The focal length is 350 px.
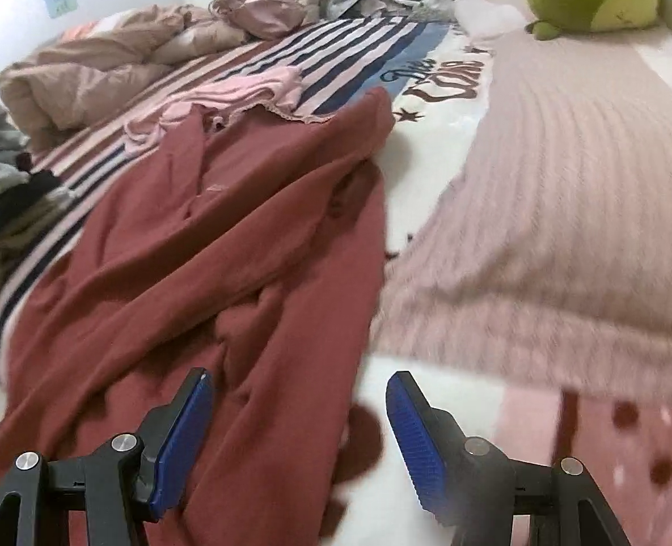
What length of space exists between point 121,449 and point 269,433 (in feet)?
0.30

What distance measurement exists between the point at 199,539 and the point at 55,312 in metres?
0.19

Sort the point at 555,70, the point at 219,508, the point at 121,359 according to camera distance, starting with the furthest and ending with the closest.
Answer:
the point at 555,70 → the point at 121,359 → the point at 219,508

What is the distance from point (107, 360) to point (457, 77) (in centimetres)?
55.6

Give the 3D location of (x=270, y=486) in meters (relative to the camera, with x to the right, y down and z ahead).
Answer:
(-0.027, 0.093, 0.130)

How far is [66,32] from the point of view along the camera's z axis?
800 mm

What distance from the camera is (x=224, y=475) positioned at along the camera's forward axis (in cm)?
13.5

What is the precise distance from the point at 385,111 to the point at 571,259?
201 millimetres

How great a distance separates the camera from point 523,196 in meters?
0.16

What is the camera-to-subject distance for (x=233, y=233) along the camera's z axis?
0.666ft

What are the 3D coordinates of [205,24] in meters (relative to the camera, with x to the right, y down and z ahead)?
(-0.409, -0.857, 0.905)

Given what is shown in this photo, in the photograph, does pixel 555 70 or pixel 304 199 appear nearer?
pixel 304 199

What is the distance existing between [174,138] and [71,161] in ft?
1.16

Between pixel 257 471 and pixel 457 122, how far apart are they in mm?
379

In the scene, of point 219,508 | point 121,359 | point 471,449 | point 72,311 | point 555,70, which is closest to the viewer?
point 471,449

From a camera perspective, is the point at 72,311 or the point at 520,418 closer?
the point at 520,418

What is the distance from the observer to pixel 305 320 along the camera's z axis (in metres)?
0.19

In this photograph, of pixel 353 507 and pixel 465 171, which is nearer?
pixel 353 507

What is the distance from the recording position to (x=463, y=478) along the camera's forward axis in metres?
0.07

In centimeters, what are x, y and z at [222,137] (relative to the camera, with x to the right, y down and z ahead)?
(-12.9, -16.1, 37.5)

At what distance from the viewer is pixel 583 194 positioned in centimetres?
14.0

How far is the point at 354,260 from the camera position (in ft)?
0.70

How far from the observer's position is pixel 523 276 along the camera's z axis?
0.513ft
